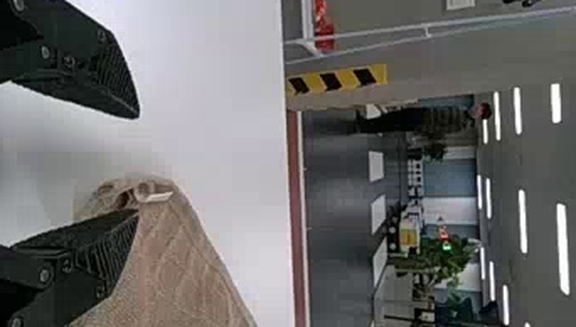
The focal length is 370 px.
What's the distance to the spot at pixel (538, 177) from the camera position (meters)? A rough figure will do. Number only. 6.4
Which one is deeper in the image, the spot at pixel (288, 27) or the spot at pixel (418, 246)? spot at pixel (418, 246)
Check whether the spot at pixel (314, 257) lies at a greater depth than the spot at pixel (487, 53). yes
